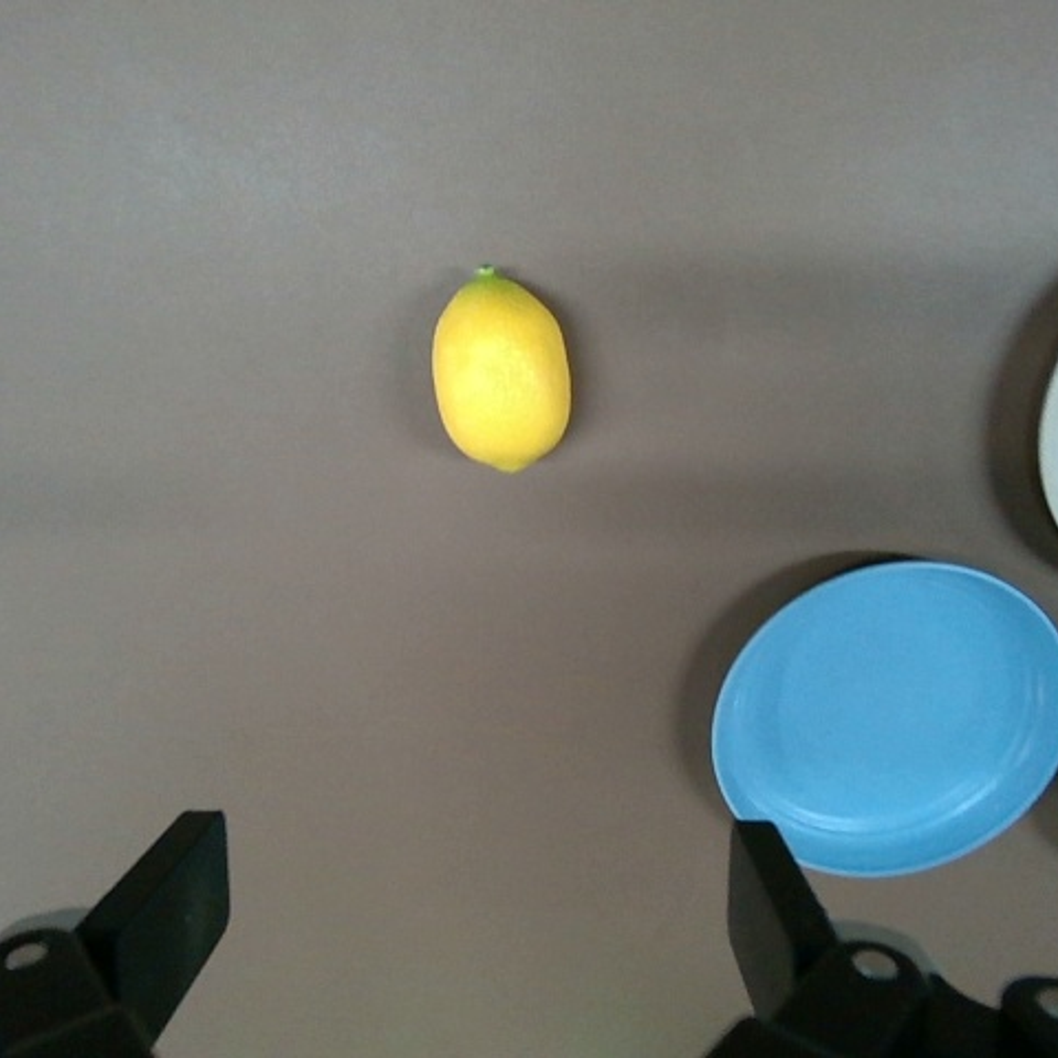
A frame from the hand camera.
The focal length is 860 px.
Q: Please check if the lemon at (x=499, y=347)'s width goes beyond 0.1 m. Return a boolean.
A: False
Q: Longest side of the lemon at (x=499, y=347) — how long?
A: 0.087 m.
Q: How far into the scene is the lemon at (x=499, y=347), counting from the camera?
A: 0.368 m.
